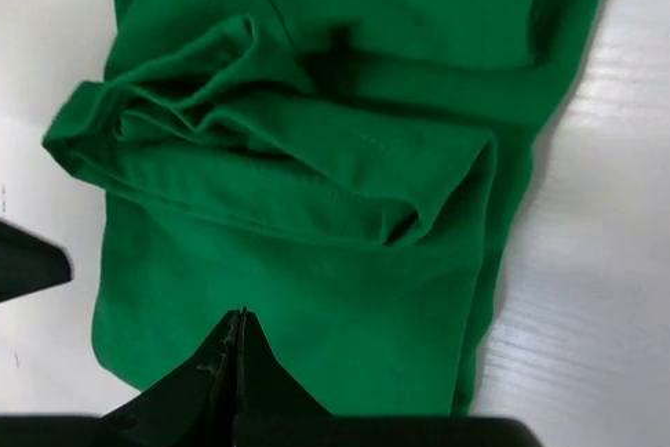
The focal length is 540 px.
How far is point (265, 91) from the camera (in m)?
0.167
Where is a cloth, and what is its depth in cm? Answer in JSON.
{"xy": [319, 112], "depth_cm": 16.1}
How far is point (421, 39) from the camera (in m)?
0.165
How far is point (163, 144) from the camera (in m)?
0.199
